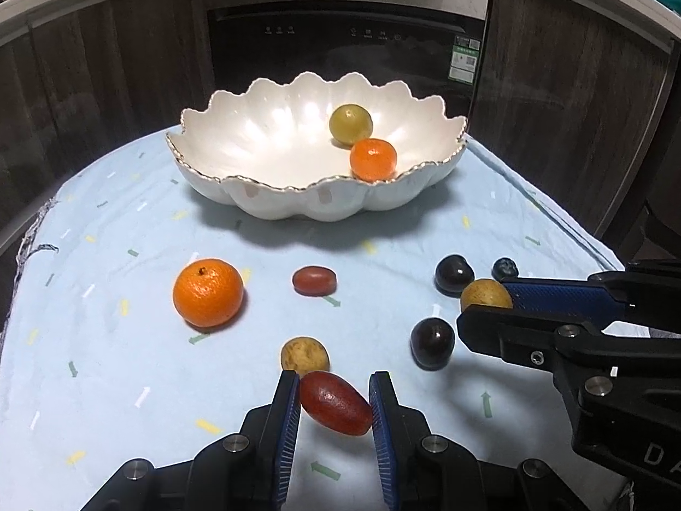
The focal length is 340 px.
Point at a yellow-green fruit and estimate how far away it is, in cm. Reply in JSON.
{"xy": [350, 123], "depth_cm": 32.1}
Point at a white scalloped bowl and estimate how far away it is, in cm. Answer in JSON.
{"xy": [283, 196], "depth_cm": 21.2}
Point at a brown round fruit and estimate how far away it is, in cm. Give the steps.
Position in the image: (305, 355)
Endpoints: (280, 360), (326, 351)
Size in pixels = √((326 - 280)² + (360 - 351)²) = 47 px
Real size ≈ 2.6 cm
Distance = focal length × real size / size in pixels = 340 × 2.6 / 47 = 18.8 cm
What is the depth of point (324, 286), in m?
0.220
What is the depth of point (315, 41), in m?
0.507
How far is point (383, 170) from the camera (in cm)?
28.9
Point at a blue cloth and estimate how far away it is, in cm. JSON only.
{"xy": [92, 361], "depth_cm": 18.4}
